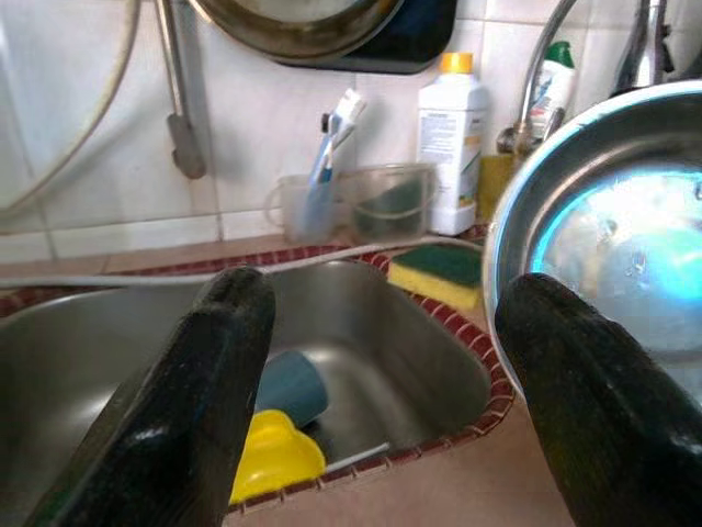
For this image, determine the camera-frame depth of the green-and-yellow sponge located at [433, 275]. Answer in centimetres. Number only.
41.5
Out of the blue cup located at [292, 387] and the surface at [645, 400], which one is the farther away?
blue cup located at [292, 387]
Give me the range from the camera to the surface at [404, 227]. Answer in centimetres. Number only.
52.4
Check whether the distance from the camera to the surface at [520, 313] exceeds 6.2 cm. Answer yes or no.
Yes
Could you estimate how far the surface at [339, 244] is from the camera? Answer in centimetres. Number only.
55.5
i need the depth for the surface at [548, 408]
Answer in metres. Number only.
0.082
